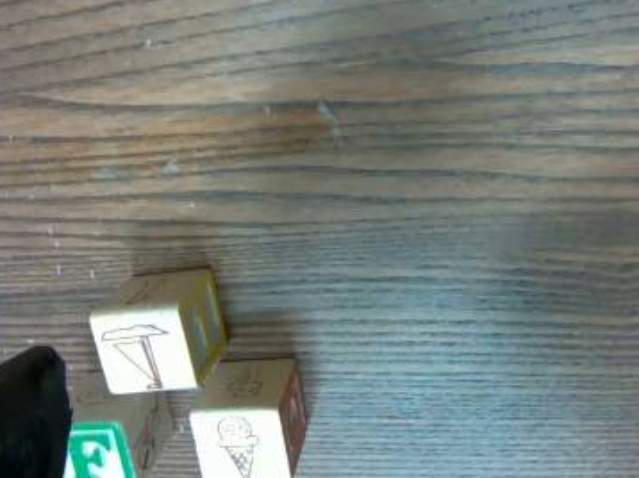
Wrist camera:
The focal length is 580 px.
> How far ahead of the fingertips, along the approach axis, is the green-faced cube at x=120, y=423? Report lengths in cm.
The green-faced cube at x=120, y=423 is 6.5 cm ahead.
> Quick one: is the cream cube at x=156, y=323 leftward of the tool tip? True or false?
True
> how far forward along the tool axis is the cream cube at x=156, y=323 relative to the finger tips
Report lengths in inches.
About 2.8 in, forward only.
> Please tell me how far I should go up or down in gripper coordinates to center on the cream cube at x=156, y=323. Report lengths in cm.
Shift 4.7 cm down.
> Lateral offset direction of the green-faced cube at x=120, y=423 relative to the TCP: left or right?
My answer: left.
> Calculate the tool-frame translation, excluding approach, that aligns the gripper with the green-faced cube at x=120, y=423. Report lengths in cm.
You'd move 8.3 cm left and 8.4 cm down.
